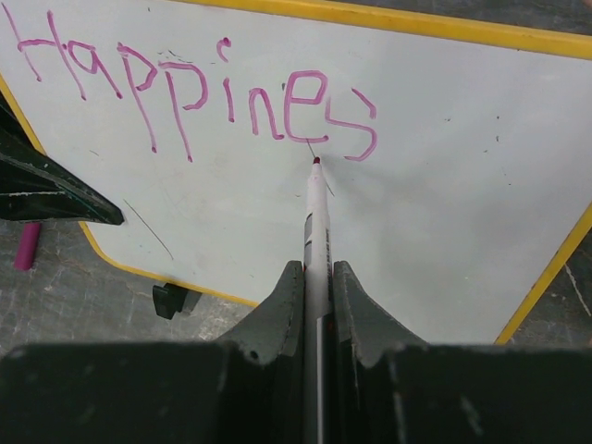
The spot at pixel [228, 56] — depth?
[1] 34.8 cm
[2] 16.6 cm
2
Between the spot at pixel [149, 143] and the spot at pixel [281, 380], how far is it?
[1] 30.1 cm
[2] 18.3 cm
2
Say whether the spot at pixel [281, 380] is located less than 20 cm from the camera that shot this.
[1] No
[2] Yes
2
